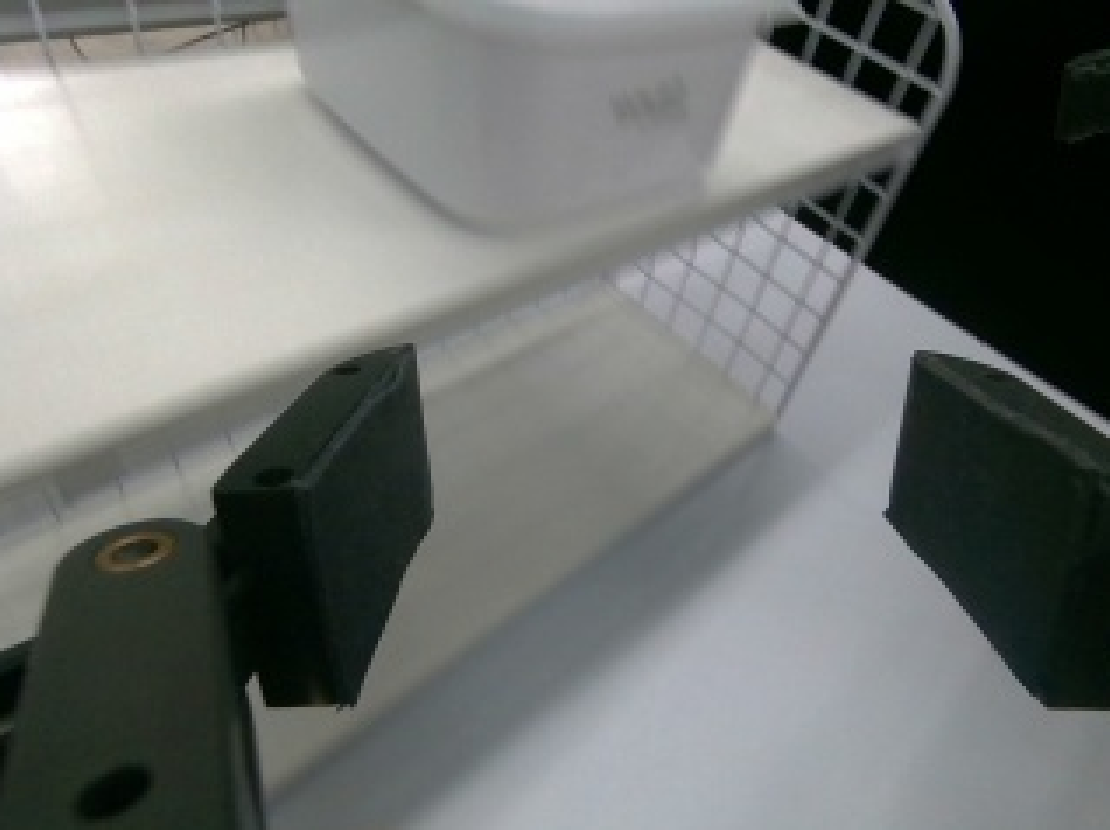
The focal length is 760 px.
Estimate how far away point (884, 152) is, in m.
0.33
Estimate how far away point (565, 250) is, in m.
0.22
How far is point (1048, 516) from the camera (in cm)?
7.9
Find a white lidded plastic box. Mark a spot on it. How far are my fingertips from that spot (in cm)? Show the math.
Where the fingertips would meet: at (646, 387), depth ≈ 10.8 cm
White lidded plastic box: at (537, 99), depth ≈ 19.6 cm
Ahead = object depth − fingertip depth = 19.6 − 10.8 = 8.8 cm
Right of the fingertips ≈ -2.4 cm
Down from the fingertips ≈ -7.8 cm
Straight-line distance = √(ahead² + right² + down²) = √(8.8² + (-2.4)² + (-7.8)²) = 12.0 cm
